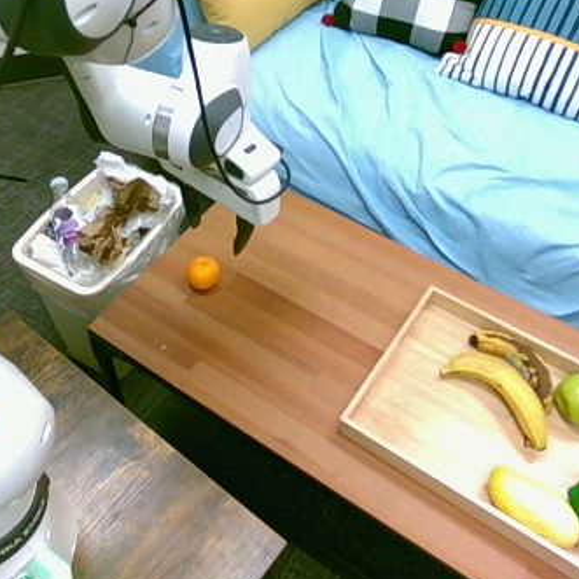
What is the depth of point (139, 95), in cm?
80.1
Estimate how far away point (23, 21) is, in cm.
38.9
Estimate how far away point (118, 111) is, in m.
0.803
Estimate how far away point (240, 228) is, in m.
1.010
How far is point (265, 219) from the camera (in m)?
0.948
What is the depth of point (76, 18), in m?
0.386
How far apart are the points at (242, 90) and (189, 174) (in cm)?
19.2
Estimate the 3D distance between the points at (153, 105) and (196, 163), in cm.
8.1
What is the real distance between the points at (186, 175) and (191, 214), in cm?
8.4
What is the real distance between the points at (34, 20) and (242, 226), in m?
0.640
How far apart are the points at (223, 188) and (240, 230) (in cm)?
7.6
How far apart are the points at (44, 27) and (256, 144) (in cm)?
54.9
